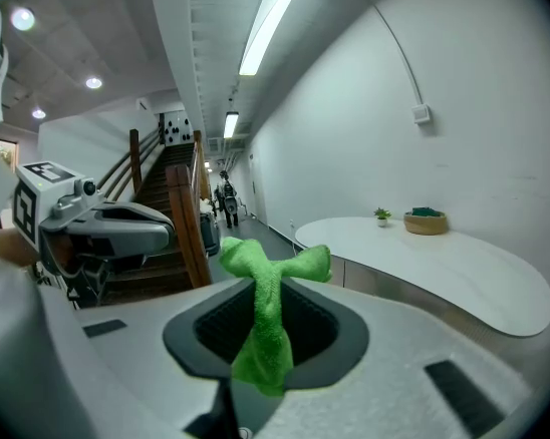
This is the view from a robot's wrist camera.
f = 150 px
Prompt: Need depth of the surface at [360, 80] from the camera. [m] Format: JSON
Response: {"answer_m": 0.72}

Prompt: For my depth test, please say which of the surface at [142, 282] and the surface at [354, 223] is the farther object. Format: JSON
Response: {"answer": "surface at [142, 282]"}

Prompt: the depth at the surface at [212, 218]? [m] Format: JSON
Response: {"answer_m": 2.56}

Prompt: The surface at [280, 68] or the surface at [140, 191]: which one is farther away from the camera? Format: JSON
Response: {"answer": "surface at [140, 191]"}

Prompt: Determine whether the surface at [173, 130] is located at a distance greater than 9 metres from the camera. Format: JSON
Response: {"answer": false}

Prompt: how far is it the surface at [280, 68] to the surface at [140, 191]
[m] Format: JSON
Response: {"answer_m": 3.38}

